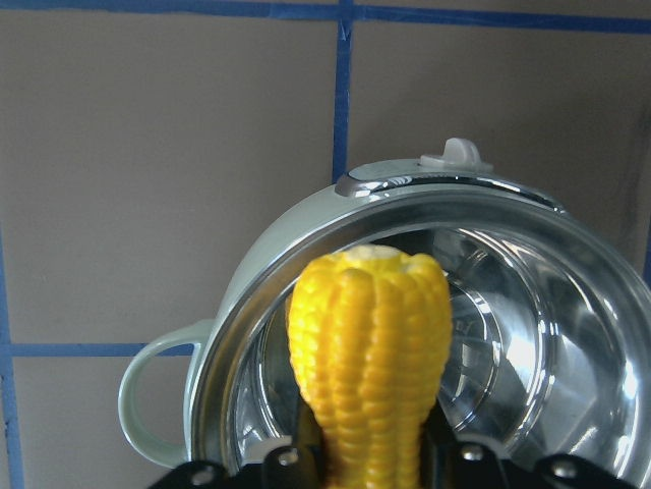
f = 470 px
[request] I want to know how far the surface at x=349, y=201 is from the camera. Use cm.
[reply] 21.8 cm.
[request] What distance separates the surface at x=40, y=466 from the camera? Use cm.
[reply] 35.7 cm.
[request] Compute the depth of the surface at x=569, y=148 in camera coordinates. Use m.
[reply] 0.338 m.
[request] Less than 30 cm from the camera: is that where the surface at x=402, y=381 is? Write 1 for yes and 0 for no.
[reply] 1
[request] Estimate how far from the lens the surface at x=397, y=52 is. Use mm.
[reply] 320 mm.
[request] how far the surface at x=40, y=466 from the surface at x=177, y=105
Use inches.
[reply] 11.5 in.
